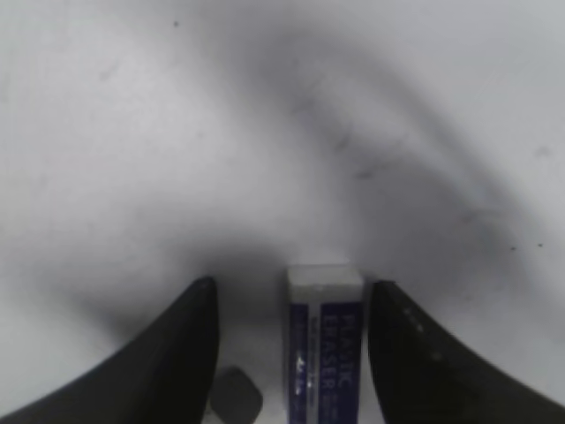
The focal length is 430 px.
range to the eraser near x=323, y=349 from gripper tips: 11 millimeters
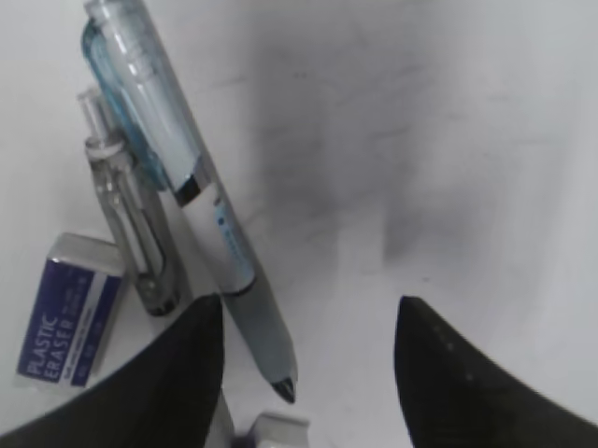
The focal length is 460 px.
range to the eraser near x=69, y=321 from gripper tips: 74 millimeters
